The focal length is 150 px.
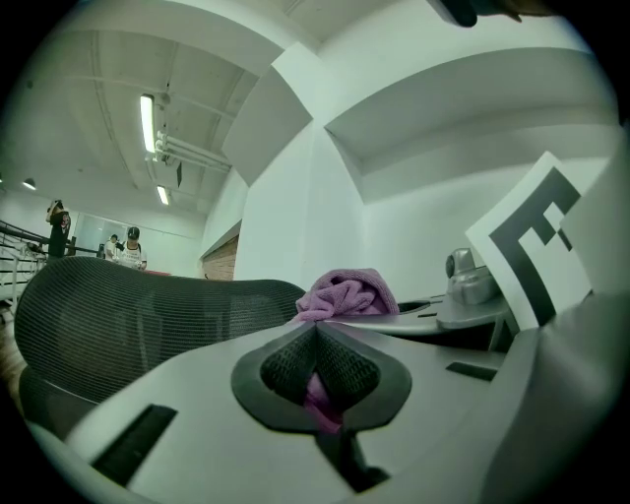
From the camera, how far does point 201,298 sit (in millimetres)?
146

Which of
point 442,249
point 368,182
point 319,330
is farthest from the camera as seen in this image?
point 368,182

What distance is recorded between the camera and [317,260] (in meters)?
0.244

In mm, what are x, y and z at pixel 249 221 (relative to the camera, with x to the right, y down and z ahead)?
(-223, -96, 481)

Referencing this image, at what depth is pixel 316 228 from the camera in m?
0.253

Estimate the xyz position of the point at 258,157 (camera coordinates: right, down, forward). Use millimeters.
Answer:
(-198, -326, 457)

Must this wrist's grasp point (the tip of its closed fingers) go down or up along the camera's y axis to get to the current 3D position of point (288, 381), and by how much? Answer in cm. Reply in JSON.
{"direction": "down", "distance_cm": 2.8}

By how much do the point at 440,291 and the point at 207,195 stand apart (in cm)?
444.8

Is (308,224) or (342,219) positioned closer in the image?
(308,224)

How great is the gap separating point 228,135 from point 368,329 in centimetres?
70.4

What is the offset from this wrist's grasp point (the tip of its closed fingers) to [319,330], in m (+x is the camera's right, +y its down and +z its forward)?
(-0.004, 0.005, -0.011)

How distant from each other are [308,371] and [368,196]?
1.325 feet

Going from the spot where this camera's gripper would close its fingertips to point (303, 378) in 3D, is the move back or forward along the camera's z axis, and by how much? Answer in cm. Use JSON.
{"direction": "back", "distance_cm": 2.4}

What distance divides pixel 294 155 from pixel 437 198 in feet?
1.116

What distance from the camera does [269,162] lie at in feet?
1.478

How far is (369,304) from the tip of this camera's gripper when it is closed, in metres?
0.042

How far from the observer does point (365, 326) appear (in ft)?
0.279

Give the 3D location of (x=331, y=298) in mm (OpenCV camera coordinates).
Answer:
(14, 41, 120)

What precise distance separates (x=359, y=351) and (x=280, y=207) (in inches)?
12.51

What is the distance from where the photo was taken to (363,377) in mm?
61

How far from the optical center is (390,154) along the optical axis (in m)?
0.346

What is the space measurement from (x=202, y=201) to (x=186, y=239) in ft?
4.095

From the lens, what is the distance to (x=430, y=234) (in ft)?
0.849

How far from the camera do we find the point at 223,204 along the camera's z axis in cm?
154.5

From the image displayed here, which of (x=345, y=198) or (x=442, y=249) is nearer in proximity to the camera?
(x=442, y=249)

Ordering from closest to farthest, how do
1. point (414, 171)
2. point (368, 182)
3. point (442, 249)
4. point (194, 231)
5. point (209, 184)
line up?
point (442, 249)
point (414, 171)
point (368, 182)
point (209, 184)
point (194, 231)

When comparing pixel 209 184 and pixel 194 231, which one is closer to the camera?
pixel 209 184
